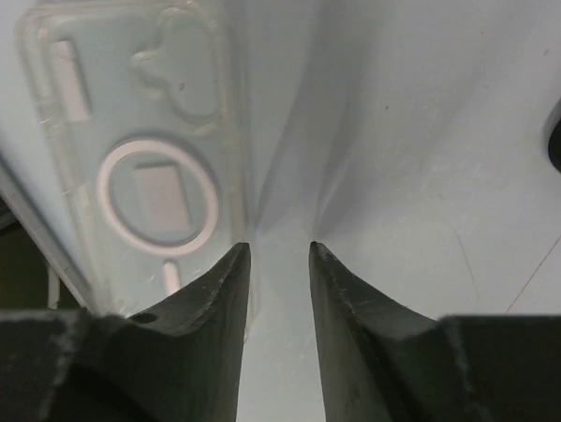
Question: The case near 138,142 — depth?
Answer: 15.2 cm.

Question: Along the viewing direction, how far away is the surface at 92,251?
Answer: 17.9 cm.

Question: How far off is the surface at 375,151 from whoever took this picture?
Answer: 13.9 cm.

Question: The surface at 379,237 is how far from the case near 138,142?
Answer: 10.8 cm.

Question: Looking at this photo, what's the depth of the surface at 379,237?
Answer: 15.3 cm.

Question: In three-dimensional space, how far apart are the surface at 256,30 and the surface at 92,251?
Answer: 12.9 cm.

